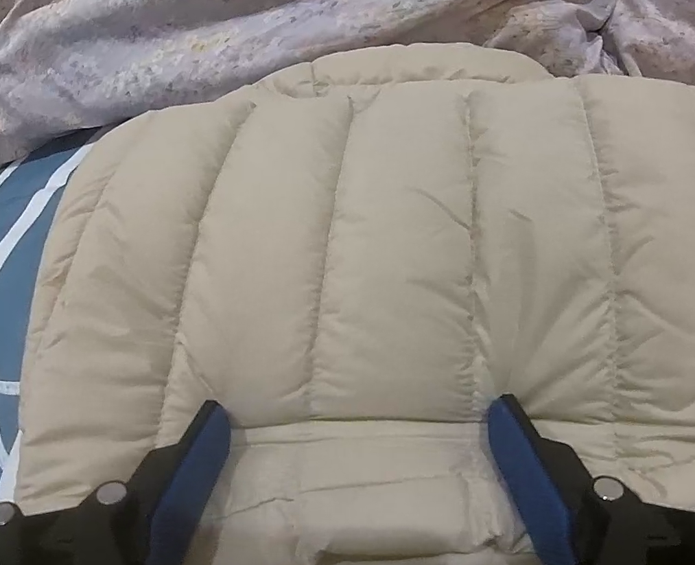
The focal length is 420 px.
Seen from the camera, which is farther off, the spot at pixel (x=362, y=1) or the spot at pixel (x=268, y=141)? the spot at pixel (x=362, y=1)
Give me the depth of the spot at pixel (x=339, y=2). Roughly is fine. 0.24 m
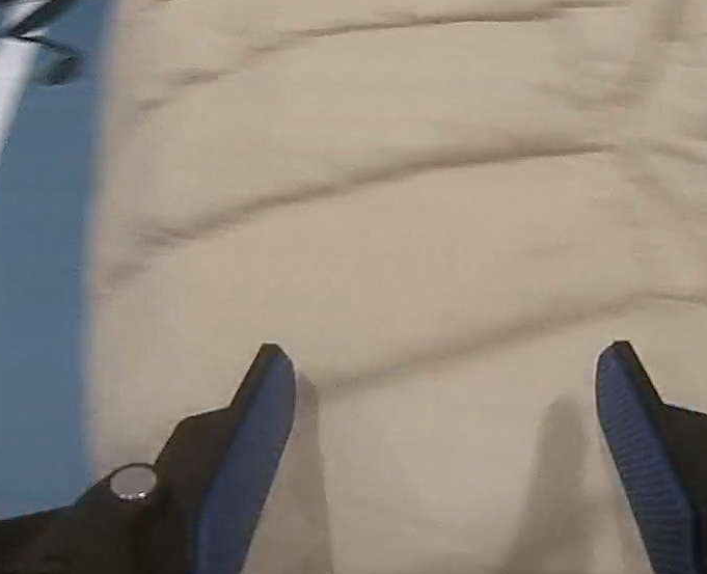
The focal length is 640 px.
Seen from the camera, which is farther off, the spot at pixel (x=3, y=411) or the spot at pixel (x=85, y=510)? the spot at pixel (x=3, y=411)
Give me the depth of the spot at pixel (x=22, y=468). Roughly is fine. 0.22 m
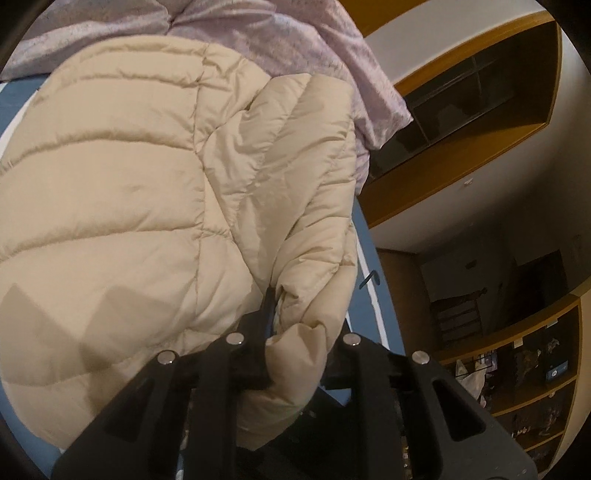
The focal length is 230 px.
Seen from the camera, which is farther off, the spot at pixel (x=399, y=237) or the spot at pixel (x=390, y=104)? the spot at pixel (x=399, y=237)
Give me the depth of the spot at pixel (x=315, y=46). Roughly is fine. 0.26 m
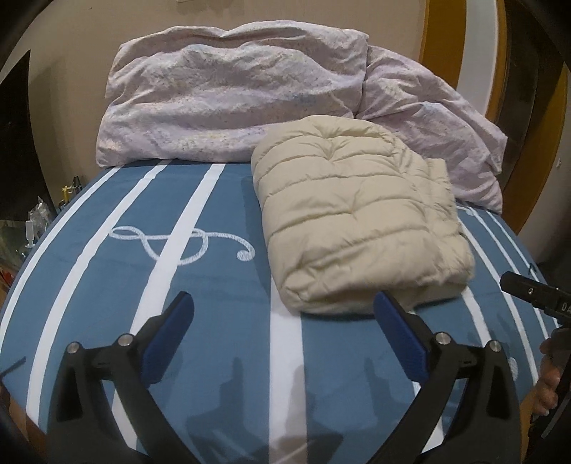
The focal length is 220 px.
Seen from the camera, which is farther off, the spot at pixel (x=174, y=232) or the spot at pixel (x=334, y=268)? the spot at pixel (x=174, y=232)
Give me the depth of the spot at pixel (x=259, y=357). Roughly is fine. 0.16 m
